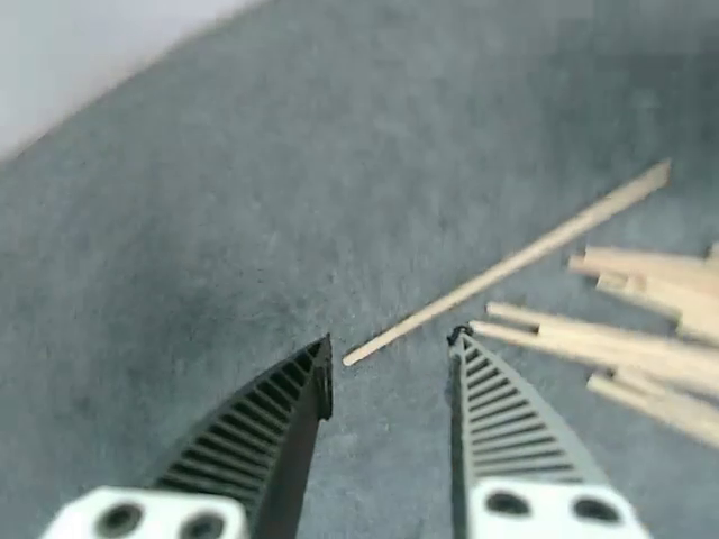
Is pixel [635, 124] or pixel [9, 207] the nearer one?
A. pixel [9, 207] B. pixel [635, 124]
B
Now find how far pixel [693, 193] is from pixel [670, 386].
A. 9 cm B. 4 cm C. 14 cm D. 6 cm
A
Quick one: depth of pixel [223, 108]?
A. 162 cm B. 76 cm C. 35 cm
C
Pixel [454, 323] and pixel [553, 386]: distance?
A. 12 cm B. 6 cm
B
